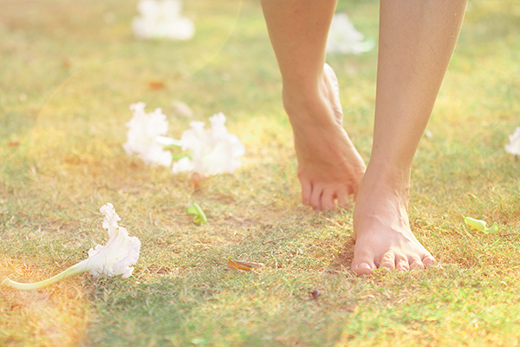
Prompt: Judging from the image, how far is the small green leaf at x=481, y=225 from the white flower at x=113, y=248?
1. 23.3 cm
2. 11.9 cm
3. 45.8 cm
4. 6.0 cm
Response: 3. 45.8 cm

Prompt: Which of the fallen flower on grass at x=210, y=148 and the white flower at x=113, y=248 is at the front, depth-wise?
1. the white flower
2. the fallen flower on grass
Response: 1. the white flower

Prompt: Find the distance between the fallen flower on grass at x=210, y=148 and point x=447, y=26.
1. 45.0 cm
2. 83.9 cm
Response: 1. 45.0 cm

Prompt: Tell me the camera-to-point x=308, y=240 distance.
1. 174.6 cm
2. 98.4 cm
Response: 2. 98.4 cm

